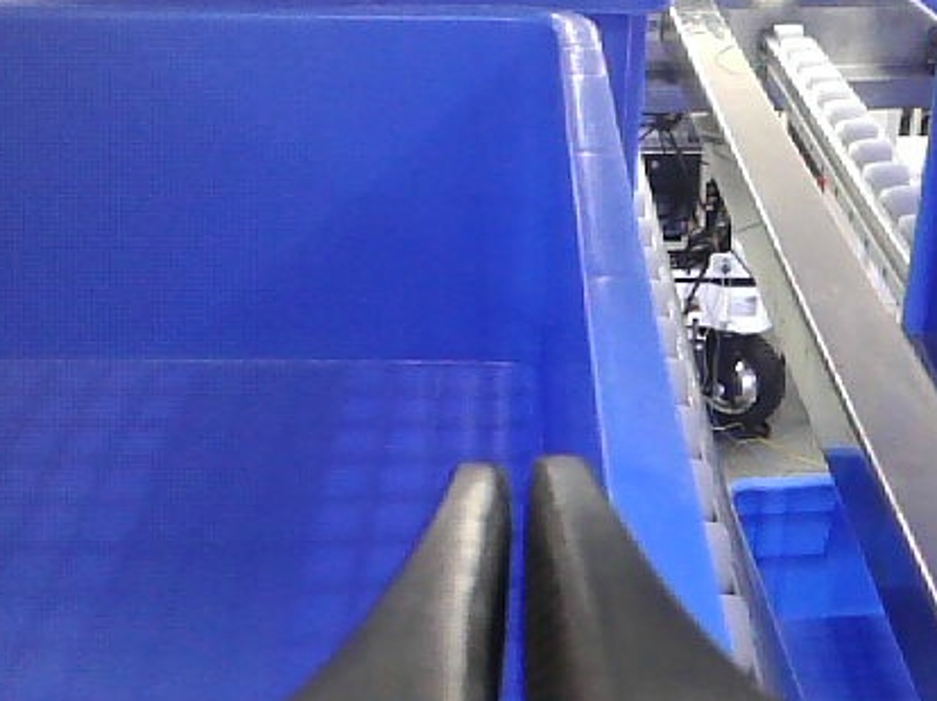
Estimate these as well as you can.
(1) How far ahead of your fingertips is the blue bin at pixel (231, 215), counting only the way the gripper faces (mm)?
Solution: ~327 mm
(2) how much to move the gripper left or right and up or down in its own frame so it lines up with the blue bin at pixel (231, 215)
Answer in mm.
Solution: 112 mm left, 80 mm down
